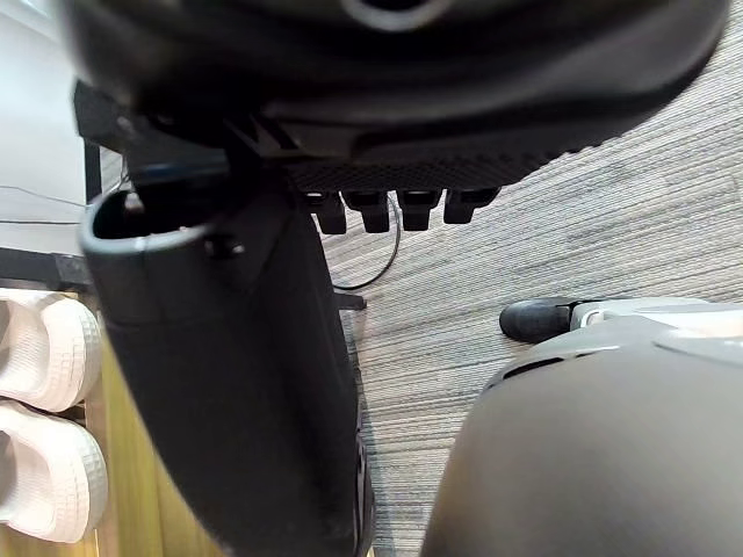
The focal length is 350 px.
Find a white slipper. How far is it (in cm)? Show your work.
Position in the image: (50, 345)
Edge pixels: (50, 293), (50, 410)
Size in the image = 410 - 293 = 117 px
Real size: about 8.5 cm
Depth = focal length * real size / size in the image = 350 * 8.5 / 117 = 25.4 cm
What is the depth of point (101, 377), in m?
0.256
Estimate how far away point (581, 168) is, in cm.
53.1
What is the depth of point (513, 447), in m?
0.094
